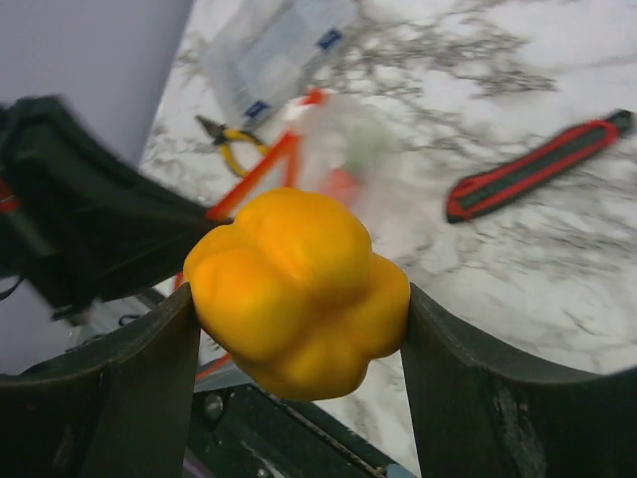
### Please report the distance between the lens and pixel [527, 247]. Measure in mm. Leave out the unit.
340

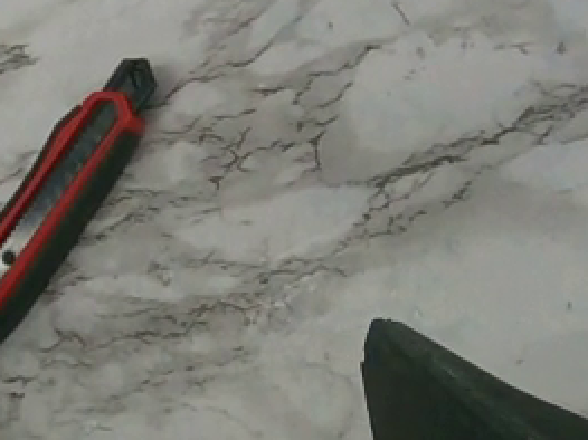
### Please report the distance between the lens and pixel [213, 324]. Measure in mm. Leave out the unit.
337

